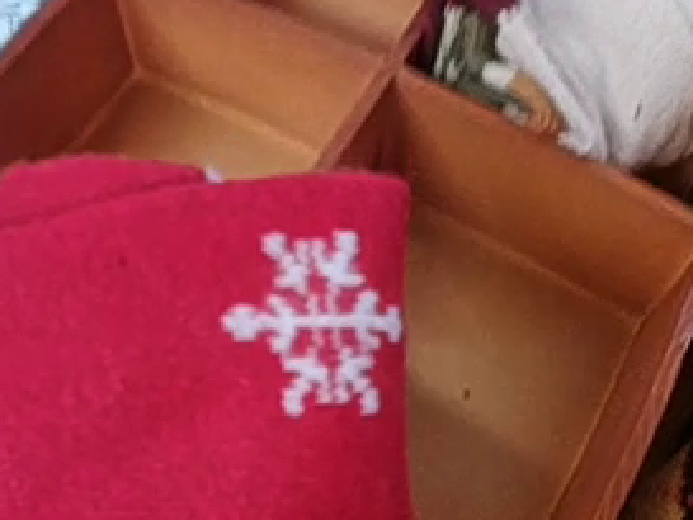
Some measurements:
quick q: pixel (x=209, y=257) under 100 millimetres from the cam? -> Yes.
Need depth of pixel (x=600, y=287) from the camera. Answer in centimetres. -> 21.9 centimetres.
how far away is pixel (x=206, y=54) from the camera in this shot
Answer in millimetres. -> 229 millimetres.
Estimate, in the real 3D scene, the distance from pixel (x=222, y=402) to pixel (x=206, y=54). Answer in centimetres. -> 17.6 centimetres.
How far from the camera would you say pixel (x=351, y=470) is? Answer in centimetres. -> 7.1 centimetres.
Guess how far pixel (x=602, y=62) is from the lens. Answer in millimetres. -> 200 millimetres.
